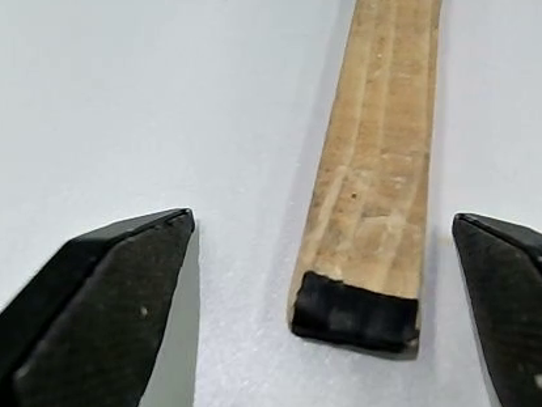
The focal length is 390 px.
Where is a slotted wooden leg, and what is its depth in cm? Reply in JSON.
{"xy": [356, 280], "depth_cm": 8.3}
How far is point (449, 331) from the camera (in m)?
0.09
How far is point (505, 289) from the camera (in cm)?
7.3
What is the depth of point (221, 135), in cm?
10.9
